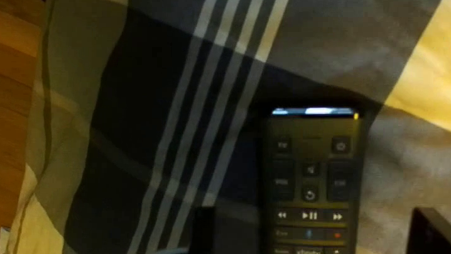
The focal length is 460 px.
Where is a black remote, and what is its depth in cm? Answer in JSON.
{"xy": [313, 147], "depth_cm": 20.9}
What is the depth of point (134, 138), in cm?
25.7
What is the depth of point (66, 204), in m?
0.308
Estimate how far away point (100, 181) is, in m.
0.280
